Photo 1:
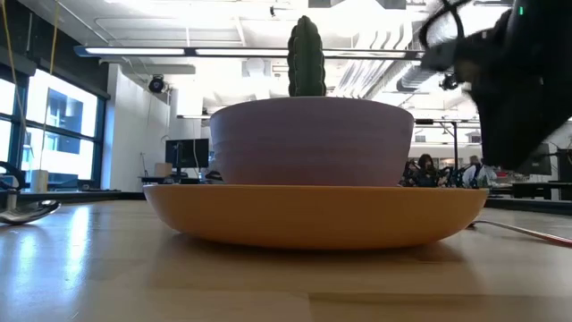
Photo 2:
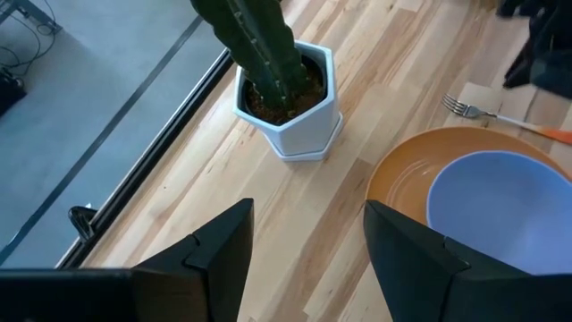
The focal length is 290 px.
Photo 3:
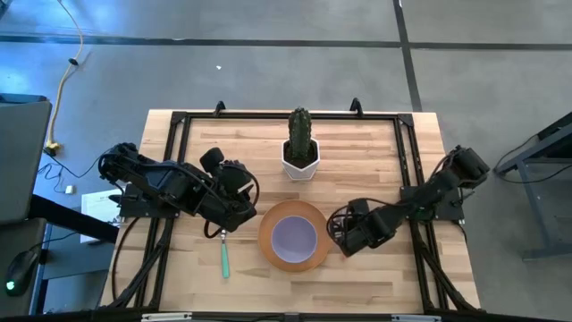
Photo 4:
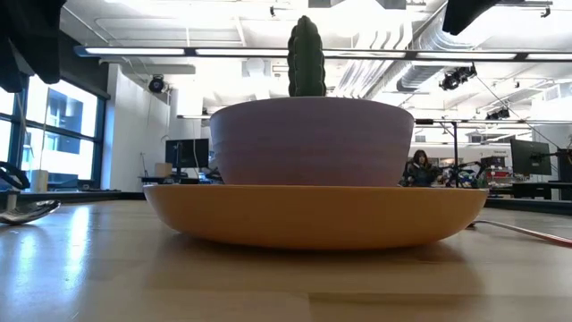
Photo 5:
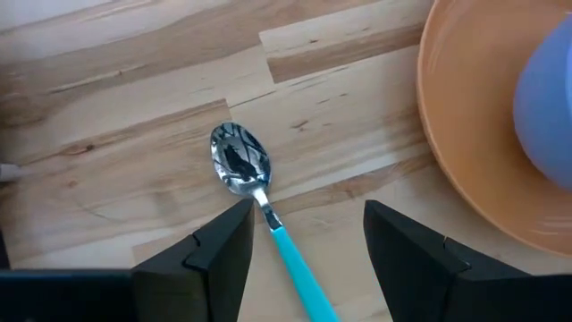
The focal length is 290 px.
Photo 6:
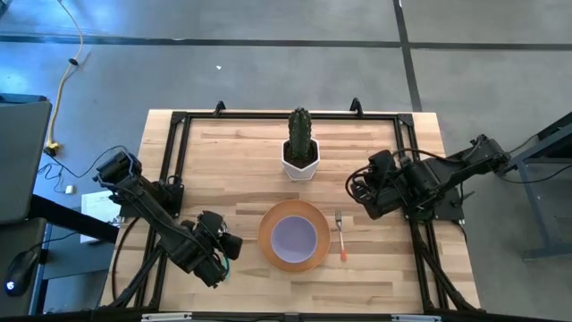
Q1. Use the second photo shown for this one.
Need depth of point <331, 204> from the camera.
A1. 43.4 centimeters.

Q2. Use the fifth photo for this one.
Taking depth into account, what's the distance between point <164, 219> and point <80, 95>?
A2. Straight line: 11.3 centimeters.

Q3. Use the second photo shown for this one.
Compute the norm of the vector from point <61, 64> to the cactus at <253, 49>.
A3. Somewhere around 277.0 centimeters.

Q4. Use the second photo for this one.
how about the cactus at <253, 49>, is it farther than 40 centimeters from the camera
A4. no

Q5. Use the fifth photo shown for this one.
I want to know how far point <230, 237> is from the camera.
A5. Approximately 7.3 centimeters.

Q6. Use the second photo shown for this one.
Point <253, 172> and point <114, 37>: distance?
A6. I get 245.1 centimeters.

